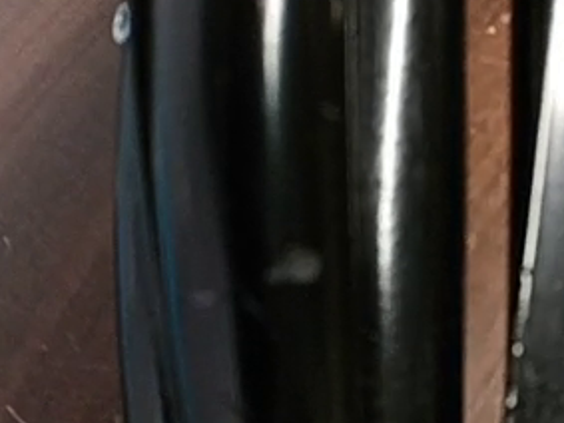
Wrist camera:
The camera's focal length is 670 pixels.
**Estimate how far from the lens the folded legs @ (383, 278) is. Use millimetres. No need to be exact. Digits only.**
54

**Checking: how far is the spot at pixel (561, 274) from my camera right now in millimetres? No need to be exact. Digits only.**
55

**The spot at pixel (204, 324) and the spot at pixel (10, 338): which one is nearer to the camera?**
spot at pixel (204, 324)

**If you measured from the camera, would the spot at pixel (30, 124) or the spot at pixel (262, 274) be closer?**
spot at pixel (262, 274)

